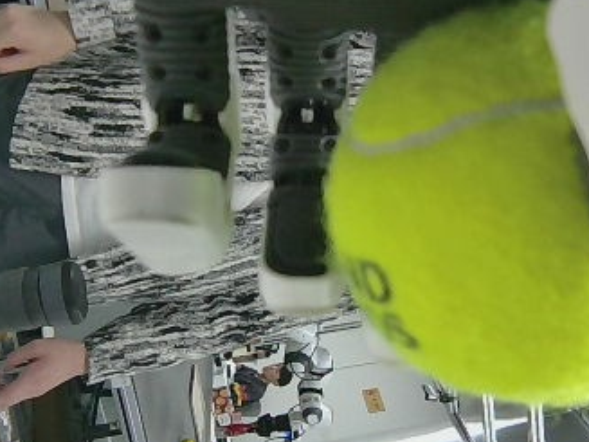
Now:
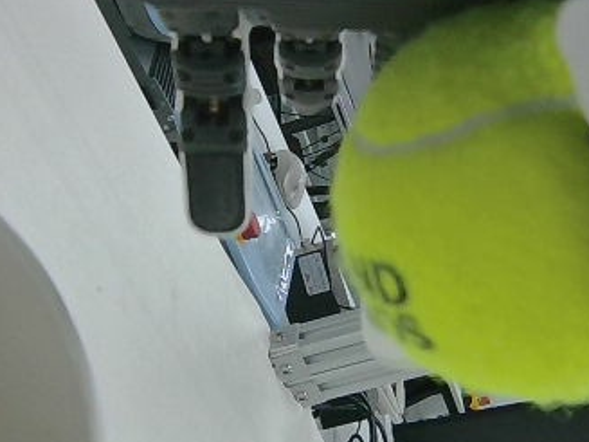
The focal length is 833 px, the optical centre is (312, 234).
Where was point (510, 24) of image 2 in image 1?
moved
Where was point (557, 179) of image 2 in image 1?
moved
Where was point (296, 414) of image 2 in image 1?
out of view
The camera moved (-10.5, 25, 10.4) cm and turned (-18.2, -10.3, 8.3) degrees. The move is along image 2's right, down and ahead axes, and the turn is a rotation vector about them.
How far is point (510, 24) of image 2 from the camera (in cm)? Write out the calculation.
In image 1: it moved, so can't triangulate
Estimated depth ≈ 9.5 cm
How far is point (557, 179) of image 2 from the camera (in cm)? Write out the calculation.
In image 1: it moved, so can't triangulate
Estimated depth ≈ 9.4 cm
